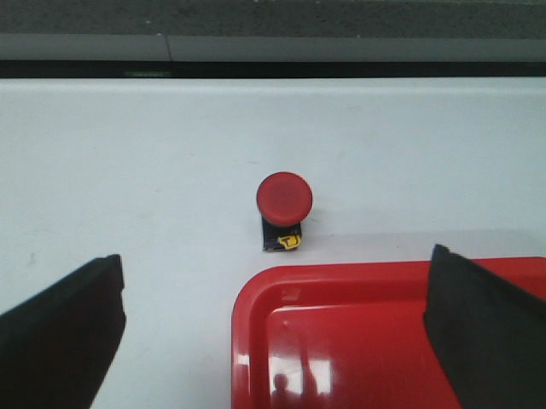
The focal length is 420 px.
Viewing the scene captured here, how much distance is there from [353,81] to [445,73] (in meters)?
0.10

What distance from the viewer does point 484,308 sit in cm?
7.8

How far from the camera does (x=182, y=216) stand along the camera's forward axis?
1.161ft

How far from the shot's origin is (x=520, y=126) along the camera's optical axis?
0.41 metres

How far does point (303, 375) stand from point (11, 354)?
0.27 metres

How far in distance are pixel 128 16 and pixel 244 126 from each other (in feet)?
0.43

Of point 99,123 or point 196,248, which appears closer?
point 196,248

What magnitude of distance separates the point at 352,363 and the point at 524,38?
318mm

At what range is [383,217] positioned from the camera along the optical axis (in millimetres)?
359

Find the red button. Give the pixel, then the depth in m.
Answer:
[283,210], 0.279 m

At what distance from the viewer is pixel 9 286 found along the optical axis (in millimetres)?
324

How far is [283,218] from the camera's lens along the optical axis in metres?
0.28

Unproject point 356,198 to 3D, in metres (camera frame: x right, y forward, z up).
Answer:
(0.072, 0.367, -0.011)

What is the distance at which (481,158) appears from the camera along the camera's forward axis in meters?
0.39

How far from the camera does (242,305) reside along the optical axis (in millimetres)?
295

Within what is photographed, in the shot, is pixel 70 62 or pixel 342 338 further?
pixel 70 62

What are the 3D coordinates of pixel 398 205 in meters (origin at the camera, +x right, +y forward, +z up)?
(0.109, 0.365, -0.018)

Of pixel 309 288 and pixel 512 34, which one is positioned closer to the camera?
pixel 309 288
